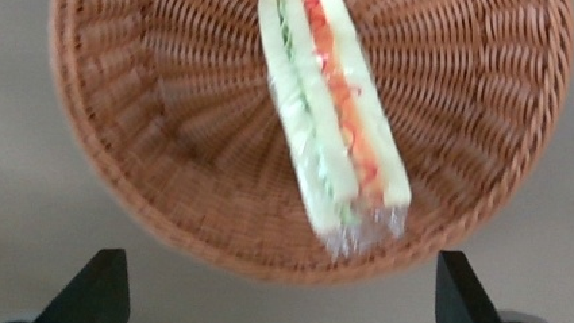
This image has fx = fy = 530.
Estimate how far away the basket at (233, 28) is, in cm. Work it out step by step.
Real span ~ 28.9 cm
Edges: (50, 28), (573, 28)
Span in pixels = 573 - 50 = 523 px
Depth = focal length * real span / span in pixels = 530 * 28.9 / 523 = 29.3 cm
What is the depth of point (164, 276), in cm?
40.0
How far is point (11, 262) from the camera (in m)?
0.398
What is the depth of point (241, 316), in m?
0.410
